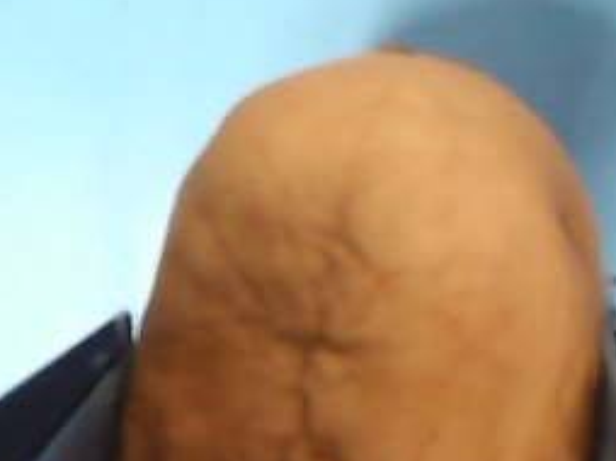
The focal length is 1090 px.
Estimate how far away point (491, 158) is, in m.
0.11
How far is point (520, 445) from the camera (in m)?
0.10
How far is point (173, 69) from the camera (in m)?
0.16
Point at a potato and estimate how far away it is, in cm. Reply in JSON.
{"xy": [360, 413], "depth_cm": 9.9}
